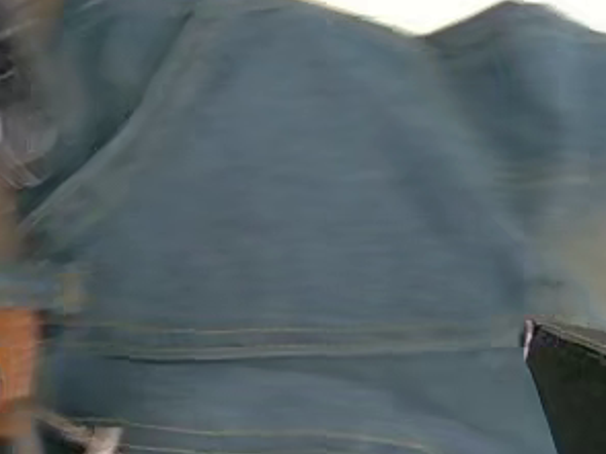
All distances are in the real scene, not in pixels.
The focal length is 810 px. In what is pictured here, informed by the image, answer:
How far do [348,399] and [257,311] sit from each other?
0.125 ft

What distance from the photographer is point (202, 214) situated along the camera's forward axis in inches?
10.04

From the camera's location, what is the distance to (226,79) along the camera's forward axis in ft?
0.973

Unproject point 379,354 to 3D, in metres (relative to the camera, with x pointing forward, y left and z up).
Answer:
(0.264, -0.024, -0.041)

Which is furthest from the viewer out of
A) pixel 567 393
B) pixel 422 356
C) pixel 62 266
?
pixel 422 356

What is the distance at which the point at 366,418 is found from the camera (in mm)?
245

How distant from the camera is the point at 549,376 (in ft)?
0.329

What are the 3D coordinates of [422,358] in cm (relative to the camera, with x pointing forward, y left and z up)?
(27.7, -3.9, -4.5)

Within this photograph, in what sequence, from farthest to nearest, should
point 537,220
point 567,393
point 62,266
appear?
point 537,220 > point 62,266 > point 567,393

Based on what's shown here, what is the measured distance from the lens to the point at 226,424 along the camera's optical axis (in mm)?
213

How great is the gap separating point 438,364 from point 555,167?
0.173 m

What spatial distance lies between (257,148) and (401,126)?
0.276ft

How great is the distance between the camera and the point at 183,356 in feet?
0.713

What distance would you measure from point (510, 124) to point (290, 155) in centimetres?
15.3

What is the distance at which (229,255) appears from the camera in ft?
0.825

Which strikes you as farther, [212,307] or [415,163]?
[415,163]

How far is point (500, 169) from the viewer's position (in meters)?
0.381

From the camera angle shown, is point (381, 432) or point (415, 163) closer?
point (381, 432)

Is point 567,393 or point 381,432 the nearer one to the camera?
point 567,393

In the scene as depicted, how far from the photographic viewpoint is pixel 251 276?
253 millimetres

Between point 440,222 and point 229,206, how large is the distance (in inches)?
4.03

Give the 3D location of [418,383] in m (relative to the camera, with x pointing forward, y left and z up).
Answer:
(0.267, -0.037, -0.051)

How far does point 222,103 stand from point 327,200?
5.1 cm
